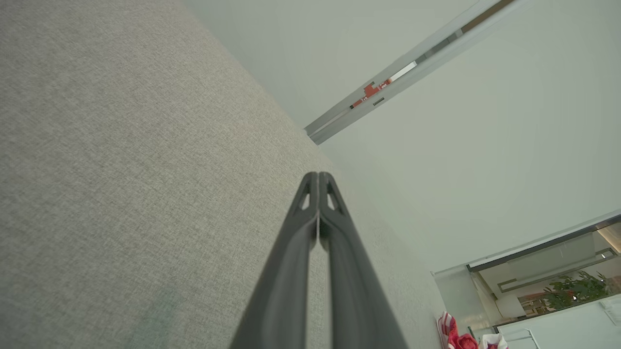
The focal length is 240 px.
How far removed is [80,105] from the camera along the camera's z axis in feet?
0.53

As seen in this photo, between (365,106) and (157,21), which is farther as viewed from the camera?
(365,106)

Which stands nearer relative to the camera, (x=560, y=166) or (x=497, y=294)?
(x=560, y=166)

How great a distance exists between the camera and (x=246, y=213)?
23.0 cm

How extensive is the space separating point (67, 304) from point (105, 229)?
4.3cm

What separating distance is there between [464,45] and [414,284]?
1.979ft

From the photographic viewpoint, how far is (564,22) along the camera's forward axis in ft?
1.80

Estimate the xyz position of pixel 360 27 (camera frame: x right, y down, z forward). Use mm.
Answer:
(132, -361, 608)

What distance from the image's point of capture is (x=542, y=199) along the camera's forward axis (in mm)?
859

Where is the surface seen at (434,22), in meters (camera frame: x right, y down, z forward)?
(0.314, -0.364, 0.585)

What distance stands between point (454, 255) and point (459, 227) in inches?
7.91

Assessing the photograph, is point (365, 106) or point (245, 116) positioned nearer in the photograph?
point (245, 116)

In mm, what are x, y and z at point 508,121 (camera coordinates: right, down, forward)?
(608, -136, 705)

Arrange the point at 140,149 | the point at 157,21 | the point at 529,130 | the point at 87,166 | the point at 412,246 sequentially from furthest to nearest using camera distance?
the point at 412,246 → the point at 529,130 → the point at 157,21 → the point at 140,149 → the point at 87,166

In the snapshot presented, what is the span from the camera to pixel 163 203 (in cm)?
17.5

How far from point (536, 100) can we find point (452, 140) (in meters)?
0.24

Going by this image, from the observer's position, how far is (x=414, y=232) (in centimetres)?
101.8

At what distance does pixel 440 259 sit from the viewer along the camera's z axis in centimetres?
111.0

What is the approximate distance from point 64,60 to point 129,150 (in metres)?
0.08

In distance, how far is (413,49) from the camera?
0.63 metres

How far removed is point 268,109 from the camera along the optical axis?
1.250ft

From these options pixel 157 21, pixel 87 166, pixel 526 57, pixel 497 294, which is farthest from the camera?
pixel 497 294

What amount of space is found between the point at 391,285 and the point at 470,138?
0.59 m
